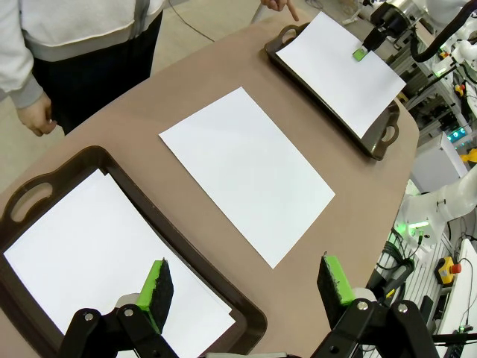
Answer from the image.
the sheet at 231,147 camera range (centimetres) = 48
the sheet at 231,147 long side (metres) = 0.29
